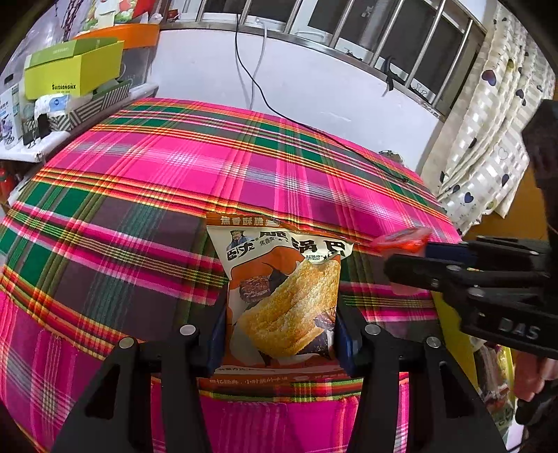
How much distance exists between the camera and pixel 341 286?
175mm

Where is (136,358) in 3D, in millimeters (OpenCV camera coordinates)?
(-52, 45, 56)

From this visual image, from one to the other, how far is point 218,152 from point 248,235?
196 millimetres

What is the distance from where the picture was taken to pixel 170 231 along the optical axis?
160 mm

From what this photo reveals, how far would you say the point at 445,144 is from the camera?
527 millimetres

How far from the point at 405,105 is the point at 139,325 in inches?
32.85

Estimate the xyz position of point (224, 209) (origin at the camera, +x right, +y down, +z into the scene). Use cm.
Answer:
(-4.9, -2.2, 19.4)

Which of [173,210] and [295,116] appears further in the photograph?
[295,116]

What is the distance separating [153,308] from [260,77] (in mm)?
658

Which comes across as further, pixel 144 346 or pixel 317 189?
pixel 317 189

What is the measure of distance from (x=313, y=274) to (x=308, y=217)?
13.7 centimetres

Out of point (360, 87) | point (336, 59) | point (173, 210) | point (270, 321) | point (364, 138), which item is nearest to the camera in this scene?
point (270, 321)

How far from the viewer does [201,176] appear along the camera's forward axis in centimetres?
21.6

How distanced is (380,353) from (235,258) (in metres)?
0.077

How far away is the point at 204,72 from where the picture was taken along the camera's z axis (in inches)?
19.58

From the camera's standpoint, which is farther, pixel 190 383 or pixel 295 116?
pixel 295 116

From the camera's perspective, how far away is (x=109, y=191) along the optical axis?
0.164 meters

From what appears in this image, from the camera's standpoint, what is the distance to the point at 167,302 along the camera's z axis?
124 mm

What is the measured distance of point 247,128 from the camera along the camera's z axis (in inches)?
13.36

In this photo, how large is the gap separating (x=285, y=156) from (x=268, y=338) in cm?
27.3

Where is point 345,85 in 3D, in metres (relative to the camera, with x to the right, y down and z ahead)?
(0.211, -0.458, 0.522)

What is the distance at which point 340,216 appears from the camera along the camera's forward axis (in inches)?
9.46

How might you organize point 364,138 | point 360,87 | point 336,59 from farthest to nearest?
point 364,138 > point 360,87 > point 336,59
